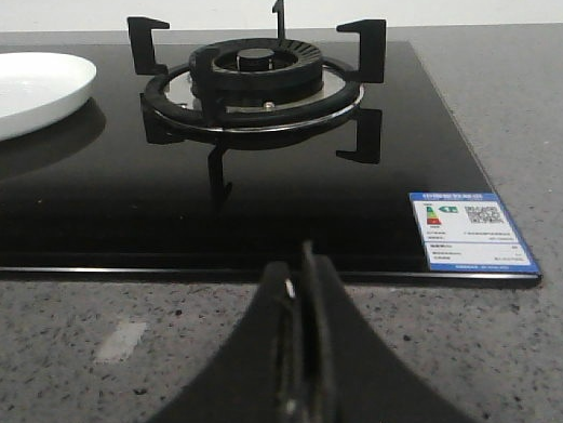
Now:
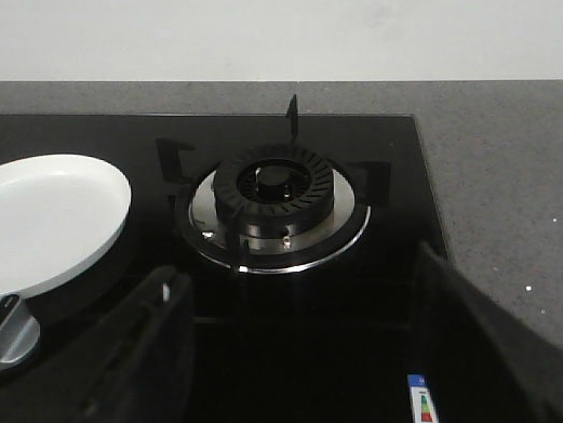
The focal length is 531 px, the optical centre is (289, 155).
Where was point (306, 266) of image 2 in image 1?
[292, 126]
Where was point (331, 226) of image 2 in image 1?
[320, 97]
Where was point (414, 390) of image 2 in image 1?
[417, 203]
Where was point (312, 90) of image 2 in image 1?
[302, 34]
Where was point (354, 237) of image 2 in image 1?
[347, 107]
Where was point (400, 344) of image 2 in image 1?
[401, 175]
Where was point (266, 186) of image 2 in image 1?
[247, 59]
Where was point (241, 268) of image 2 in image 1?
[217, 129]
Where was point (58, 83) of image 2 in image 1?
[36, 30]
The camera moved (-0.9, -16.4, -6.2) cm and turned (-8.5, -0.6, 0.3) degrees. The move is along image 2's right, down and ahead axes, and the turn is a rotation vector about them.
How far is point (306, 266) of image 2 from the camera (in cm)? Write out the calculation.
In image 1: (292, 126)
Lens distortion: small
Without the rotation = (292, 126) rotated by (8.5, 0.6, -0.3) degrees = (297, 46)
Disparity in y = 46 - 266 = -220 px
Pixels from centre = 46 - 155 = -109 px
Depth = (focal length * move down - pixels from centre * move ahead) / disparity = (531 * (-16.4) - (-109) * (-6.2)) / (-220) = (-8708.4 - 675.8) / (-220) = -9384.2 / (-220) = 42.7 cm
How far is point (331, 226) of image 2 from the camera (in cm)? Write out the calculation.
In image 1: (320, 97)
Lens distortion: small
Without the rotation = (320, 97) rotated by (8.5, 0.6, -0.3) degrees = (326, 15)
Disparity in y = 15 - 226 = -211 px
Pixels from centre = 15 - 155 = -140 px
Depth = (focal length * move down - pixels from centre * move ahead) / disparity = (531 * (-16.4) - (-140) * (-6.2)) / (-211) = (-8708.4 - 868) / (-211) = -9576.4 / (-211) = 45.4 cm
